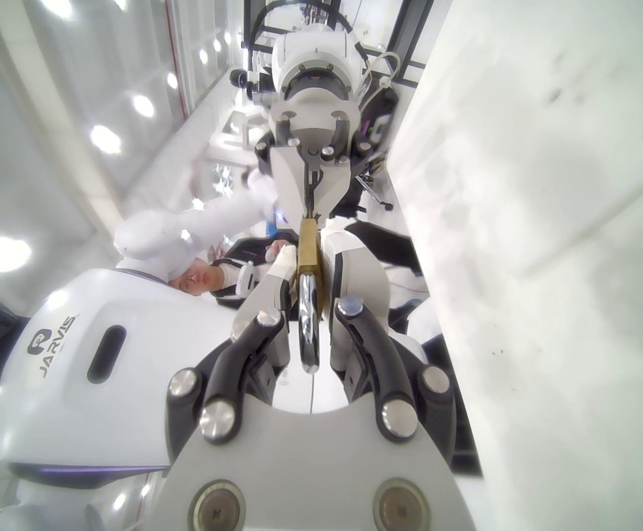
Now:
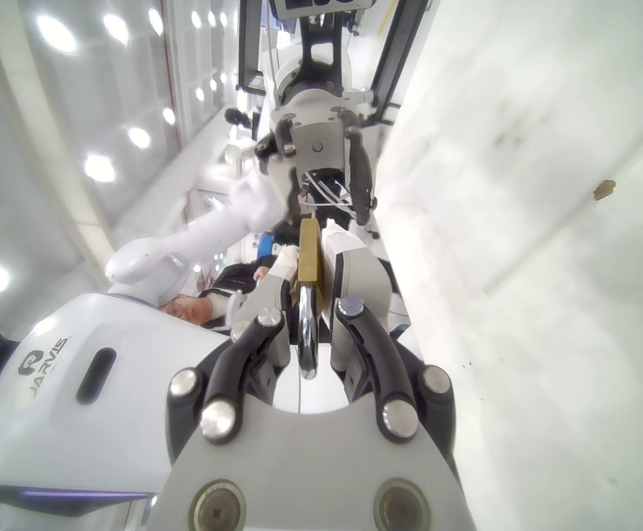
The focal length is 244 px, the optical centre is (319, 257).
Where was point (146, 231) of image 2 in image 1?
[155, 202]
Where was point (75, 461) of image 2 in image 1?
[89, 439]
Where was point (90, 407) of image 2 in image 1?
[101, 385]
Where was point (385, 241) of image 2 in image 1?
[405, 215]
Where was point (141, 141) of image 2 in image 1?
[146, 109]
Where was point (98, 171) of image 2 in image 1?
[105, 142]
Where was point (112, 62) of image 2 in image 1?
[112, 25]
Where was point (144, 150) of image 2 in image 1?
[149, 119]
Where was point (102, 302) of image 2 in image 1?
[111, 279]
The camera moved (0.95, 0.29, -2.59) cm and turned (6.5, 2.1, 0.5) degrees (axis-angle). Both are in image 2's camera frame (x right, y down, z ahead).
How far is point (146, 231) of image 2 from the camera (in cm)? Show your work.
Match in image 1: (155, 202)
Lens distortion: small
With the camera's turn undone = (155, 202) rotated by (-6.5, -2.1, -0.5) degrees = (145, 231)
Parallax in x = 145 − 146 = -1 px, too small to triangulate
Estimated depth ≈ 387.4 cm
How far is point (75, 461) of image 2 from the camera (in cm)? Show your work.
Match in image 1: (89, 439)
Lens distortion: too large to triangulate
Estimated depth ≈ 23.3 cm
